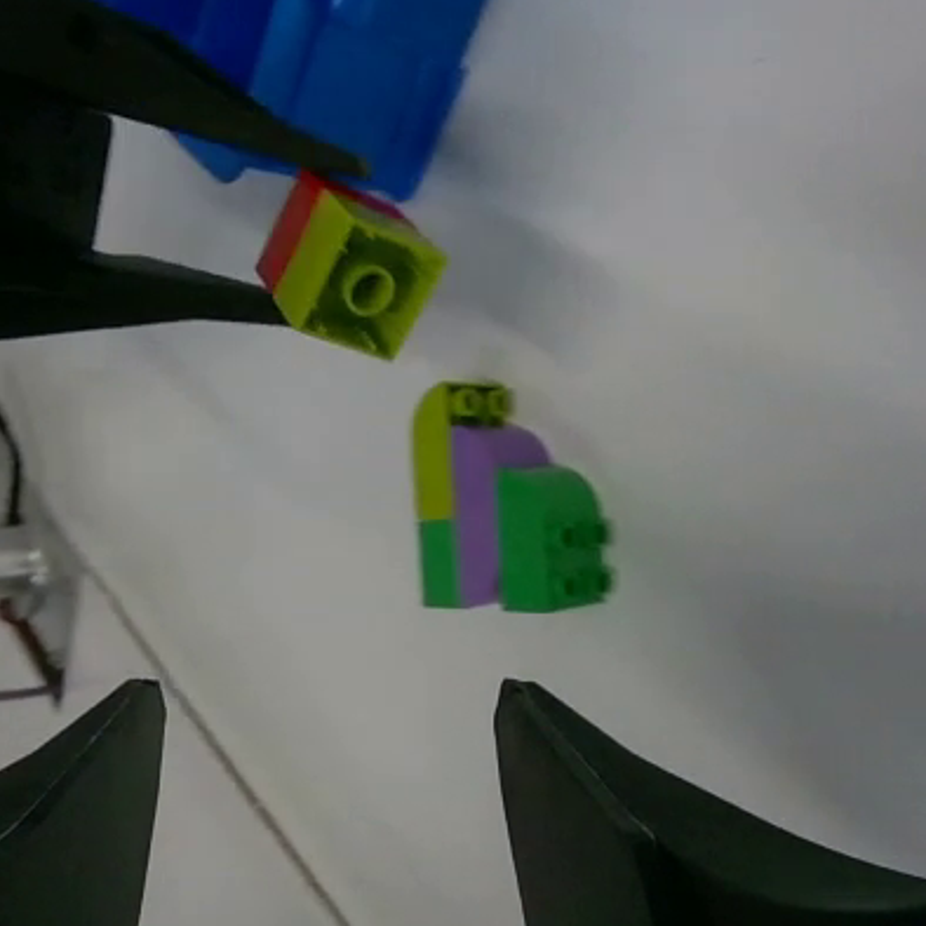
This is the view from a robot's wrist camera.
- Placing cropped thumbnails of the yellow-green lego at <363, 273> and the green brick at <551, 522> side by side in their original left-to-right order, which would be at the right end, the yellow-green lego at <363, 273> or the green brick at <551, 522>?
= the green brick
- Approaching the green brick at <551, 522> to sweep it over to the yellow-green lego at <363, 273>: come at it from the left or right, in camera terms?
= right
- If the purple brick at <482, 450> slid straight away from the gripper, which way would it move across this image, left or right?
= right
